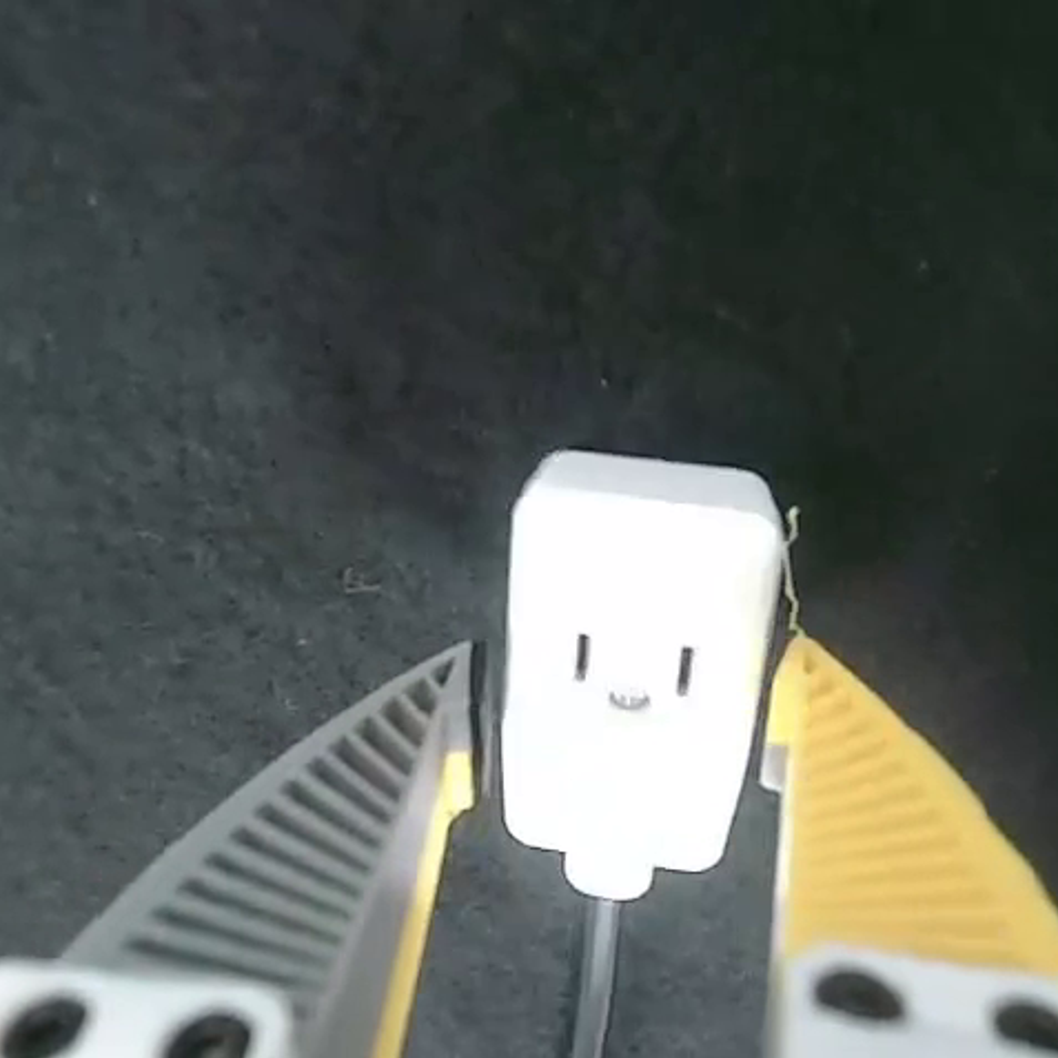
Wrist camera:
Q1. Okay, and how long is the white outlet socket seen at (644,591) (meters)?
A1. I'd say 0.054 meters.

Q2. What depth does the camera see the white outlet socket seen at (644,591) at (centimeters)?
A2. That's 10.8 centimeters.

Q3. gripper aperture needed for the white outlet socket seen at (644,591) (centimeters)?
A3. 2.9 centimeters, roughly.

